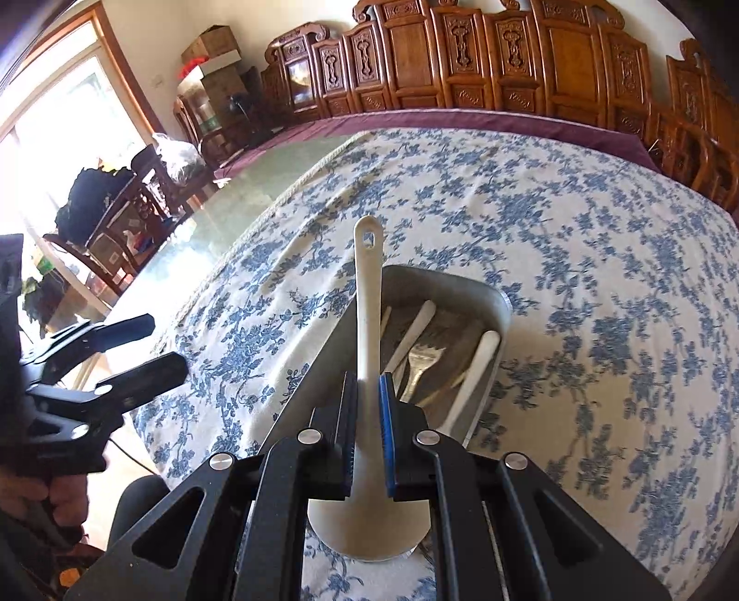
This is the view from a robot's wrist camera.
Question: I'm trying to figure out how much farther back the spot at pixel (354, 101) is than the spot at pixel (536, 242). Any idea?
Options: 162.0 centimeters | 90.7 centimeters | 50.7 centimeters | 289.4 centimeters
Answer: 90.7 centimeters

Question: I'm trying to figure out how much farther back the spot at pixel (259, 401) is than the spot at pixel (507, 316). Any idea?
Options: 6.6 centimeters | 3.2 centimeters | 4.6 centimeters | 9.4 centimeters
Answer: 6.6 centimeters

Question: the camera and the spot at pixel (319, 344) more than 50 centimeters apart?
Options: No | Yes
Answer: No

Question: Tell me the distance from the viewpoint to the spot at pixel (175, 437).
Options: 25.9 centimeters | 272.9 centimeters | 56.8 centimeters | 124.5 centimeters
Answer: 25.9 centimeters

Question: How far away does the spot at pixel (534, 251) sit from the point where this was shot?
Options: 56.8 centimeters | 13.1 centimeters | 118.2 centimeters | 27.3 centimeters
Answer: 27.3 centimeters

